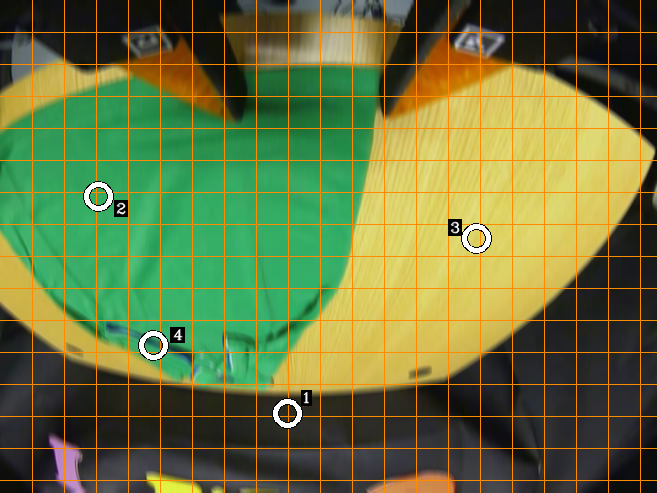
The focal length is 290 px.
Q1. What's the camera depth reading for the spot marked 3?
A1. Around 9.5 in.

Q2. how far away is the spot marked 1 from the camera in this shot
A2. Around 22.6 in.

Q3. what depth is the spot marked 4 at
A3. Around 13.3 in.

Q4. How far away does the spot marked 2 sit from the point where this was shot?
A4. Around 6.3 in.

